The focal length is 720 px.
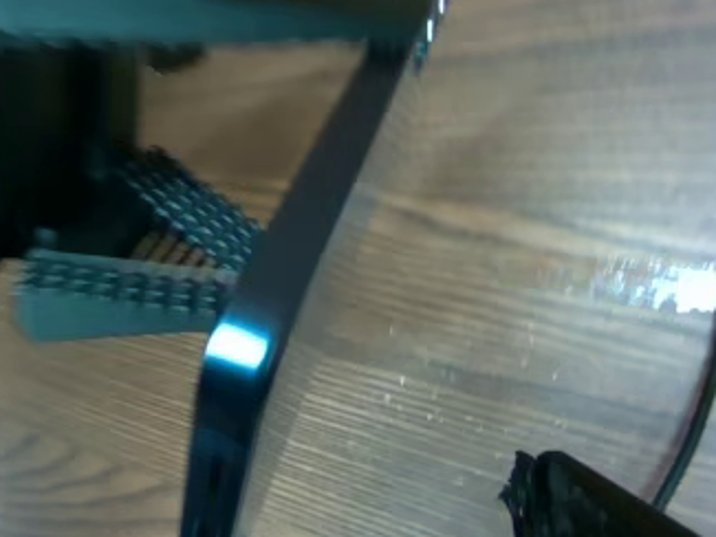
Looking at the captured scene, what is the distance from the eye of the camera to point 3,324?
1.375 feet

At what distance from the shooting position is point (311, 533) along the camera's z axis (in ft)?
1.121

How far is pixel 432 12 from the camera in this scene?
0.142 metres

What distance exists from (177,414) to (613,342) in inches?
8.33

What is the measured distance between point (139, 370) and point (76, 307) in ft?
0.715

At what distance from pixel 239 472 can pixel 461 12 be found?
0.311 metres

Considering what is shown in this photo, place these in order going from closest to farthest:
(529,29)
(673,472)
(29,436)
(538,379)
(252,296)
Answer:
(252,296), (673,472), (538,379), (529,29), (29,436)

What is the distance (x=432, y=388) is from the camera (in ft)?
1.098

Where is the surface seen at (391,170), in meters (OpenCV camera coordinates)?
(0.015, -0.048, 0.355)

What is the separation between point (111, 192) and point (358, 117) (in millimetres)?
105

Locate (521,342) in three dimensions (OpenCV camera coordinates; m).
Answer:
(0.068, 0.031, 0.326)

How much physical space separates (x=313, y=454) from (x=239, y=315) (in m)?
0.275

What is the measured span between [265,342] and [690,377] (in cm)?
26.5

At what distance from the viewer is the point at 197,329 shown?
183 mm

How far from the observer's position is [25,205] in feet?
0.555

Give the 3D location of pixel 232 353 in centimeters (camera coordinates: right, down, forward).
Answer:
(-1.5, 1.0, 8.2)

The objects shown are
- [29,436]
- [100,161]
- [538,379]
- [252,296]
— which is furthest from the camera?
[29,436]

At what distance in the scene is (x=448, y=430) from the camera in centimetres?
33.0

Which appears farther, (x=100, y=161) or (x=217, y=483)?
(x=100, y=161)

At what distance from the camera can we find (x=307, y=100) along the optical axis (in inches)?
14.75

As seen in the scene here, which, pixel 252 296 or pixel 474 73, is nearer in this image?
pixel 252 296

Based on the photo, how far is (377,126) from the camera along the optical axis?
0.385 ft

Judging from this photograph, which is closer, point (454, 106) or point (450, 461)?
point (450, 461)
